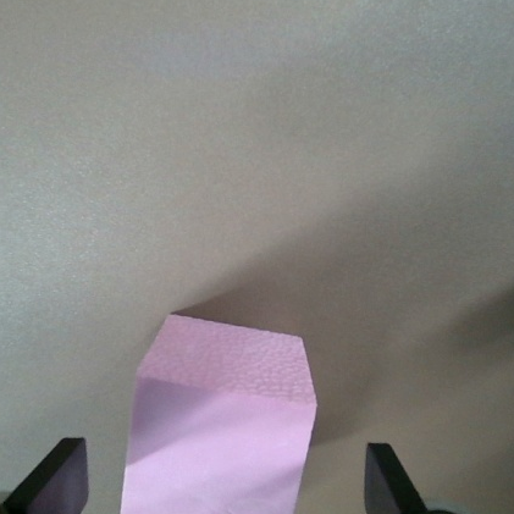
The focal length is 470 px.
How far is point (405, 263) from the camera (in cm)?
19.6
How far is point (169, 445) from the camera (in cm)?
15.3
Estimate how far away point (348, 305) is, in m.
0.201
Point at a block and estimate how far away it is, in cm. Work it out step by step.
Location: (224, 398)
Endpoints: (132, 421), (307, 448)
Size in pixels = √((307 − 132)² + (448 − 421)²) = 177 px
Real size ≈ 5.7 cm
Distance = focal length × real size / size in pixels = 470 × 5.7 / 177 = 15.1 cm
